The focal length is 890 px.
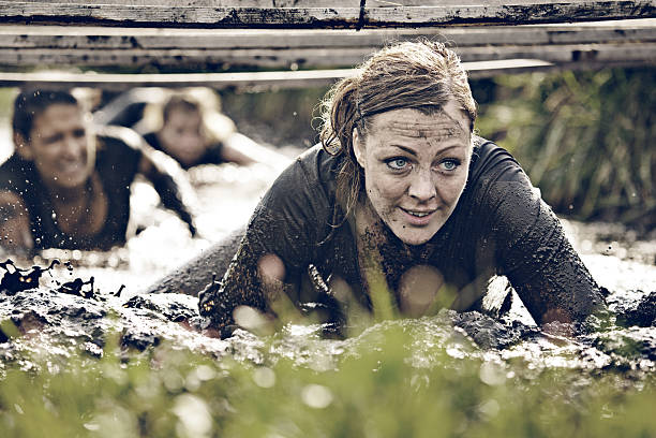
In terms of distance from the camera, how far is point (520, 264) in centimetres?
300

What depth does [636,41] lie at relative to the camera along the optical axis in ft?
14.5

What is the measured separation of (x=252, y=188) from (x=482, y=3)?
5.76 metres

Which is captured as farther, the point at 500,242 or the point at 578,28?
the point at 578,28

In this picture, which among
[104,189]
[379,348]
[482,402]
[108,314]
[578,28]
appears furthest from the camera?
[104,189]

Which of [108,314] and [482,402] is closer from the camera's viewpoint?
[482,402]

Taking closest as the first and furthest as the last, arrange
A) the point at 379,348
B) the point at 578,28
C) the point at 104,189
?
the point at 379,348 → the point at 578,28 → the point at 104,189

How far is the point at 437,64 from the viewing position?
2.94 meters

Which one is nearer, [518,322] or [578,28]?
[518,322]

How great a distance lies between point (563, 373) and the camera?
246 centimetres

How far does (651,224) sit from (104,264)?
3988 mm

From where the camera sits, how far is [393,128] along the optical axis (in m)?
2.90

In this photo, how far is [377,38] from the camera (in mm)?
4590

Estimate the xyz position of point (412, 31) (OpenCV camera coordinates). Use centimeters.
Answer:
(43, -97, 459)

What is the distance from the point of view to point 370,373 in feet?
6.17

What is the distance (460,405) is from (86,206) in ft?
15.1

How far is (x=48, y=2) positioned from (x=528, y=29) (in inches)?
98.1

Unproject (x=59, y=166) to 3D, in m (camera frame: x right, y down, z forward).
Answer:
(-1.82, -0.35, 6.03)

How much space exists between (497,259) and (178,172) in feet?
15.3

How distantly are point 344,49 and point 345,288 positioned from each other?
1.86 meters

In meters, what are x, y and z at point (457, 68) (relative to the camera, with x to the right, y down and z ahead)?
(0.44, -0.51, 3.00)

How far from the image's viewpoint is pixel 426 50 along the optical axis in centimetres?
300

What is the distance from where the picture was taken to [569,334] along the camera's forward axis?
111 inches
